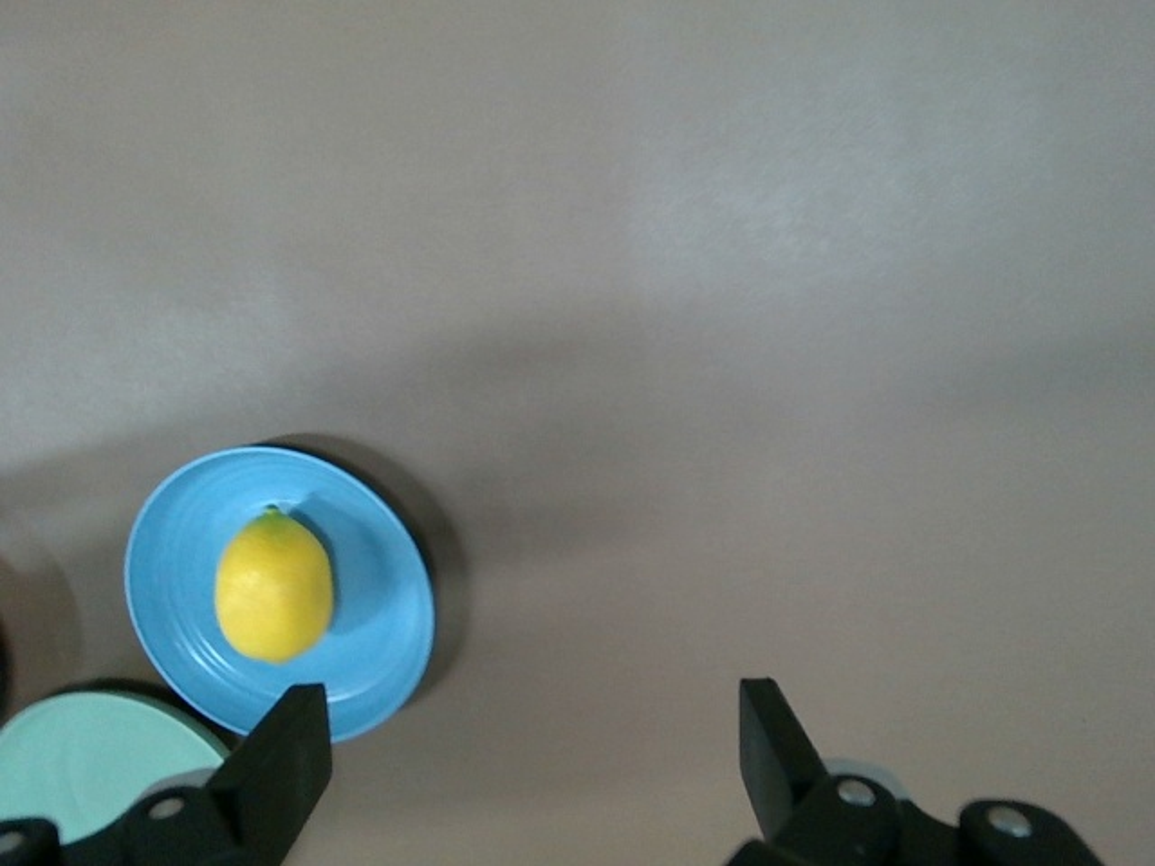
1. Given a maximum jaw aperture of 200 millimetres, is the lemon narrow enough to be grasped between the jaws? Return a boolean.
True
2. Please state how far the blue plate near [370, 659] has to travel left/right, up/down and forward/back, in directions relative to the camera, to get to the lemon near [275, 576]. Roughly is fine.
Left: 35 millimetres, then up: 65 millimetres, then back: 59 millimetres
